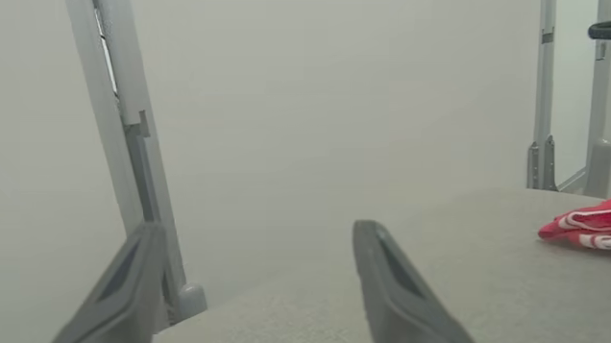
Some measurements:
does the spot at pixel (527, 58) sit closer to the lens than the spot at pixel (159, 178) does
No.
The spot at pixel (454, 261) and the spot at pixel (249, 134): which of them is farther from the lens?
The spot at pixel (249, 134).
Tell me how far into the scene the spot at pixel (171, 103) sits, measured from the camera.
About 62.1 centimeters.
depth check: the spot at pixel (228, 307) vs the spot at pixel (459, 111), which is farther
The spot at pixel (459, 111).
Calculate the distance from the spot at pixel (228, 307) to the spot at pixel (249, 134).
About 35.6 centimeters.
